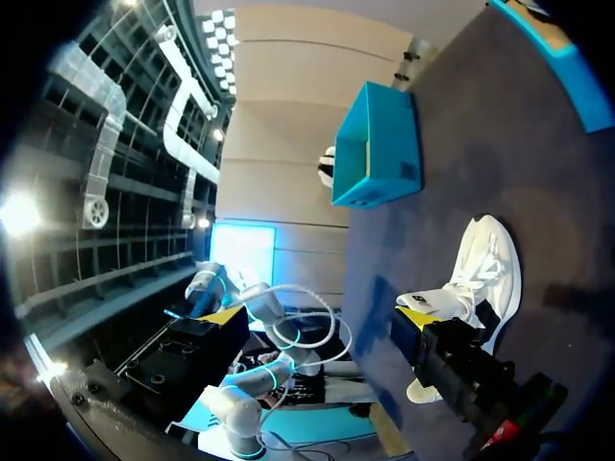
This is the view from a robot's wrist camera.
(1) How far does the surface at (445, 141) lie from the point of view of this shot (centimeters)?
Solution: approximately 33.5 cm
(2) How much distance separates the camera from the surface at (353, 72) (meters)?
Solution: approximately 1.567 m
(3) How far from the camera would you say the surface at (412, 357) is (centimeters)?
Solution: approximately 7.7 cm
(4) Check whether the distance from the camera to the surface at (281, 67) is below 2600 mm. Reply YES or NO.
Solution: YES
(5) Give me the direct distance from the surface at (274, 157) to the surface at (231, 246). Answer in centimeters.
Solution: approximately 102.3 cm
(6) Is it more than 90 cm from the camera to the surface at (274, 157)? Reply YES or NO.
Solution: YES
